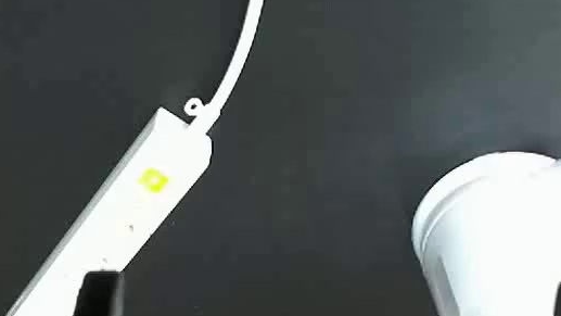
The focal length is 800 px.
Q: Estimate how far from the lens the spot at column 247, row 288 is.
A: I'd estimate 70.0 cm.
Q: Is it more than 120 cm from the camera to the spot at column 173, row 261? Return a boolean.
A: false
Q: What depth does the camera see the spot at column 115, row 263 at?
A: It's 65.0 cm away.
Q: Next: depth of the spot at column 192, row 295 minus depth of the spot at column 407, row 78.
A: About 10.0 cm.
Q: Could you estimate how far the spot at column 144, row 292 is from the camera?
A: Its depth is about 70.1 cm.
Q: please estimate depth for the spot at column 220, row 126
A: Looks like 61.8 cm.
